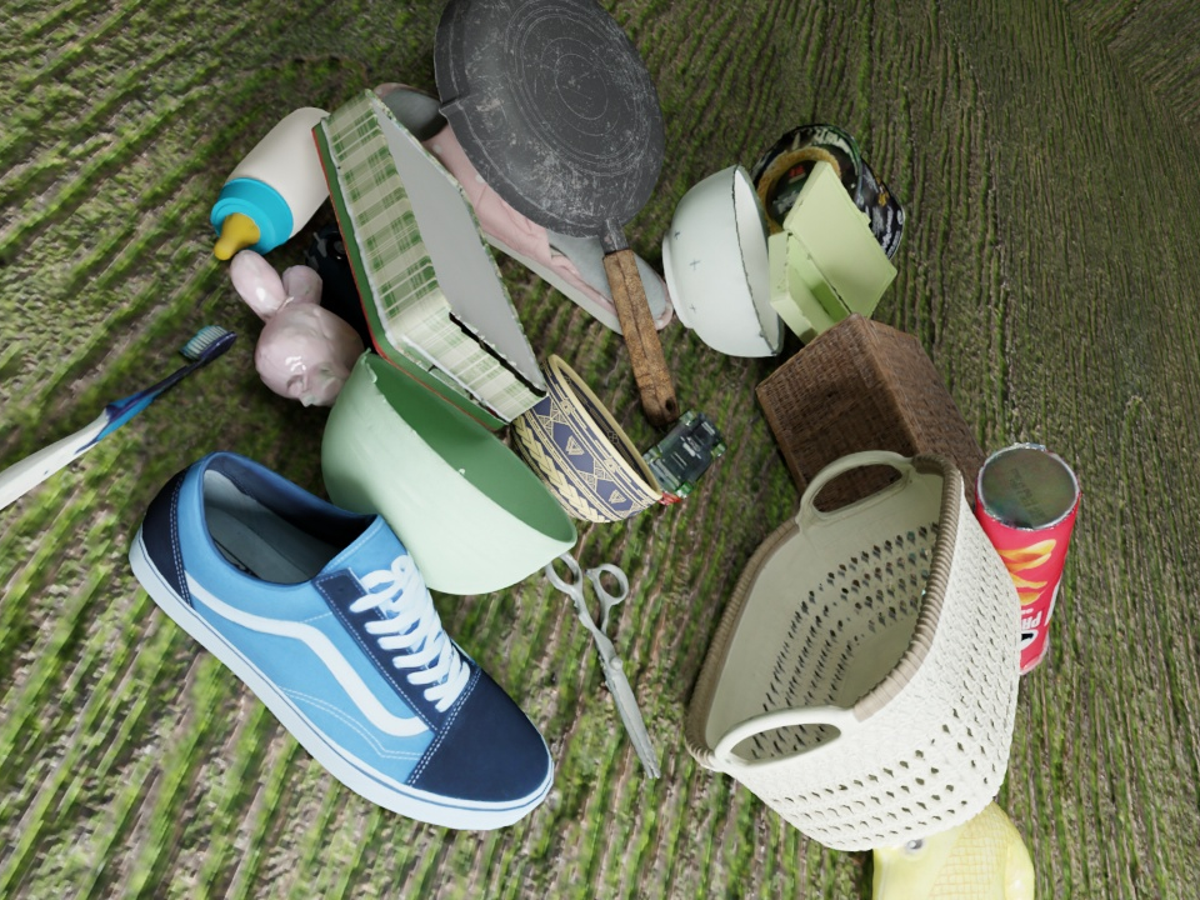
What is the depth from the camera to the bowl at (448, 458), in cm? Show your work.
Opposite edges: (355, 366), (567, 551)
True size across the line of sight ~ 15.1 cm
Size in the image = sqrt((567 - 355)**2 + (551 - 366)**2) = 281 px
Focal length ~ 1150 px
Depth = focal length * true size / size in the image = 1150 * 15.1 / 281 = 61.8 cm
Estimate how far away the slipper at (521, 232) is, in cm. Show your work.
Opposite edges: (374, 90), (673, 319)
True size across the line of sight ~ 28.2 cm
Size in the image = sqrt((673 - 374)**2 + (319 - 90)**2) = 377 px
Depth = focal length * true size / size in the image = 1150 * 28.2 / 377 = 86.0 cm
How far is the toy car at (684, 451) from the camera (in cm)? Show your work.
Opposite edges: (656, 482), (715, 425)
True size across the line of sight ~ 5.8 cm
Size in the image = sqrt((715 - 656)**2 + (482 - 425)**2) = 82 px
Depth = focal length * true size / size in the image = 1150 * 5.8 / 82 = 81.3 cm
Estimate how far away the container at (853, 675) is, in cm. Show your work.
Opposite edges: (858, 452), (858, 852)
True size across the line of sight ~ 25.2 cm
Size in the image = 852 - 452 = 400 px
Depth = focal length * true size / size in the image = 1150 * 25.2 / 400 = 72.5 cm
